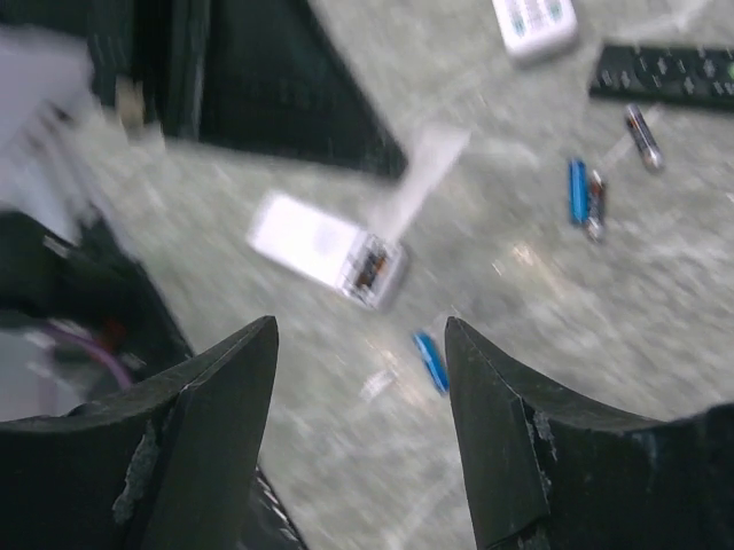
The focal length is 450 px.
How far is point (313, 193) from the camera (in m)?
0.388
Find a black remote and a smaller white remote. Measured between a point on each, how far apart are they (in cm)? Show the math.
Black remote: at (692, 77), depth ≈ 27.6 cm
Smaller white remote: at (536, 28), depth ≈ 31.6 cm
Offset in the image plane ≈ 9.7 cm
Depth offset = 31.6 - 27.6 = 4.0 cm
Distance = sqrt(offset in the image plane^2 + depth offset^2) = sqrt(9.7^2 + 4.0^2) = 10.5 cm
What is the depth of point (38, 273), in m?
0.354
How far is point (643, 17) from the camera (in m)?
0.309
